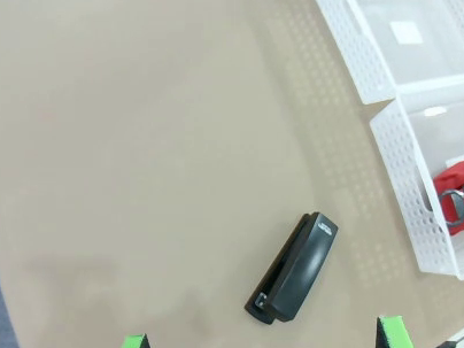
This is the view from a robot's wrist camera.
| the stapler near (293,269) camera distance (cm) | 38 |
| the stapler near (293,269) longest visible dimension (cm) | 12 |
